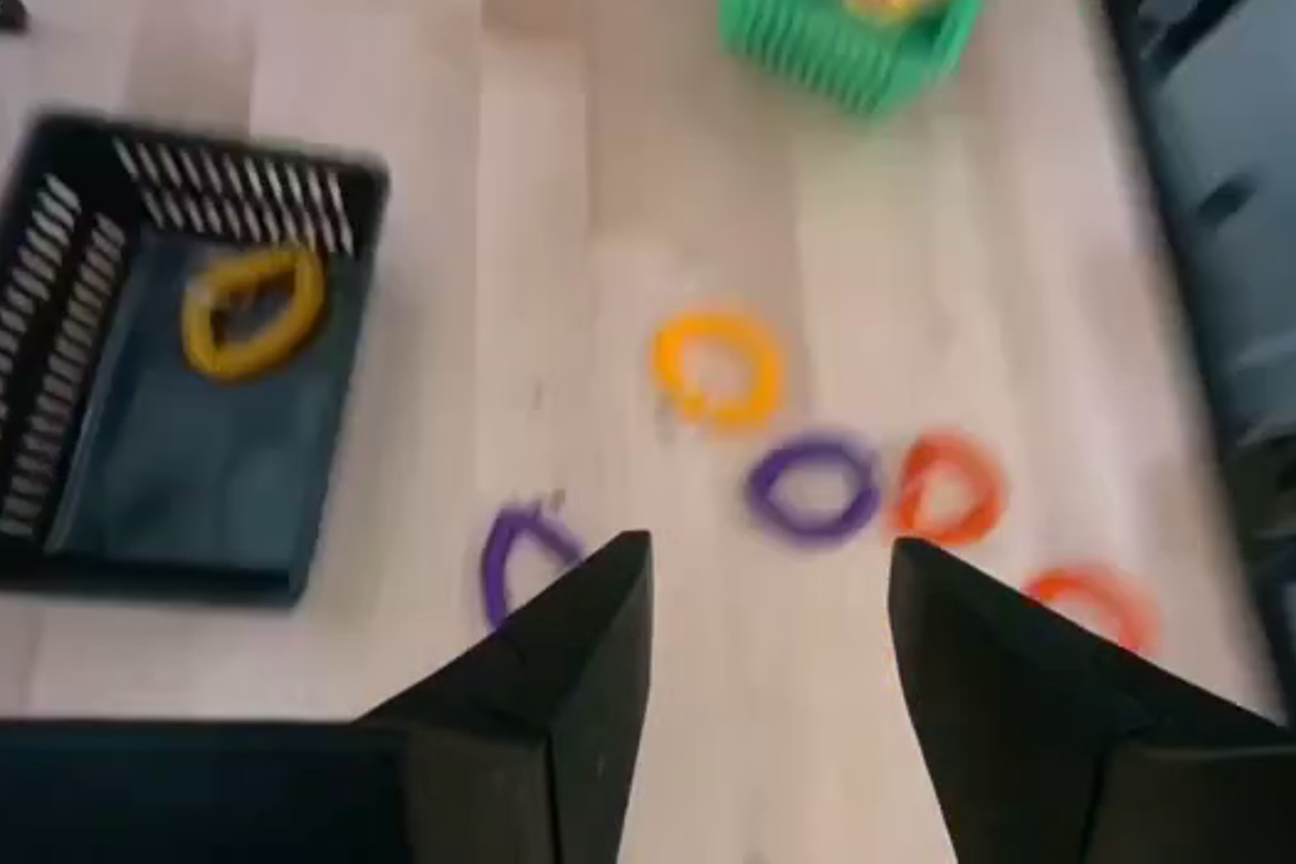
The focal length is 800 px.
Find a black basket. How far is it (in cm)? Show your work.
Position in the image: (109, 477)
Edge pixels: (94, 592), (178, 134)
Apparent span = √((178 − 94)² + (592 − 134)²) = 466 px
Physical span ≈ 15.6 cm
Distance = focal length × physical span ÷ apparent span = 800 × 15.6 ÷ 466 = 26.8 cm
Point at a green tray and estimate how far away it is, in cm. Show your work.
Position in the image: (867, 62)
Edge pixels: (726, 45), (963, 45)
Apparent span = 963 − 726 = 237 px
Physical span ≈ 11.3 cm
Distance = focal length × physical span ÷ apparent span = 800 × 11.3 ÷ 237 = 38.1 cm
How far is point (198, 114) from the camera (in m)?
0.331
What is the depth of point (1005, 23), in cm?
44.3
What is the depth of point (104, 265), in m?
0.291
